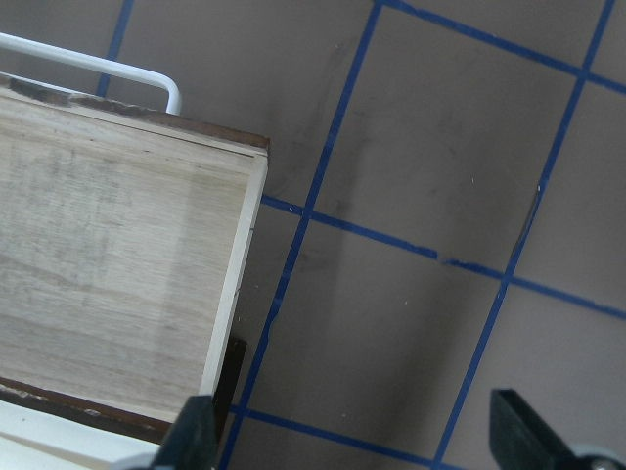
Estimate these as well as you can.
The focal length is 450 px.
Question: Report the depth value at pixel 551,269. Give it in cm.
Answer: Somewhere near 50.8 cm.

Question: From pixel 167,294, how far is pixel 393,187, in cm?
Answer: I get 25.9 cm.

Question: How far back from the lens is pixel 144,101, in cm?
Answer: I'd estimate 47.3 cm.

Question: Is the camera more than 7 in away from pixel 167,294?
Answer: Yes.

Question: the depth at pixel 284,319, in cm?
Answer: I'd estimate 50.1 cm.

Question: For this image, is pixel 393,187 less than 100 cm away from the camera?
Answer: Yes.

